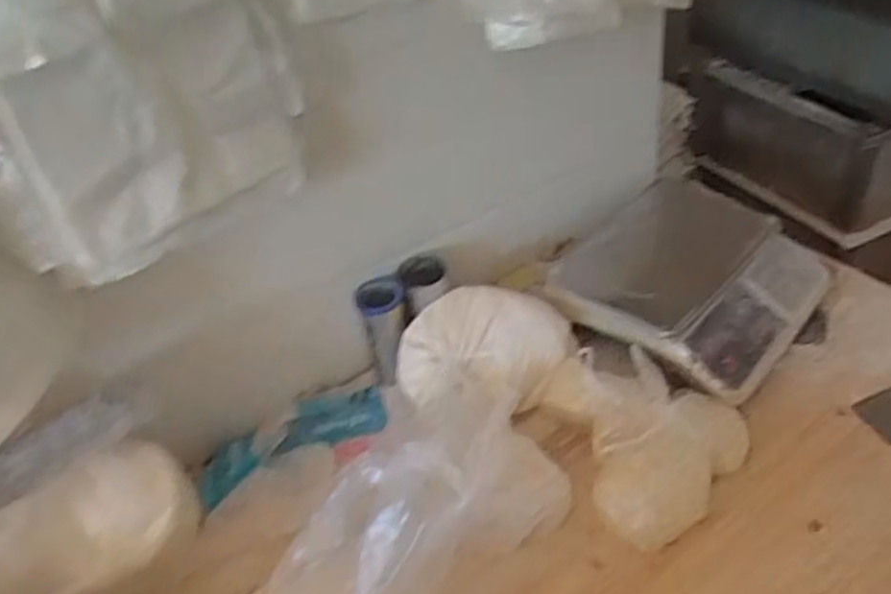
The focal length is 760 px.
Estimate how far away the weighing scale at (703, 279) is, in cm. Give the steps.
Endpoints: (575, 244), (784, 355)
Real size ~ 36.2 cm
Size in pixels = sqrt((784 - 575)**2 + (355 - 244)**2) = 237 px
Depth = focal length * real size / size in pixels = 760 * 36.2 / 237 = 116.1 cm
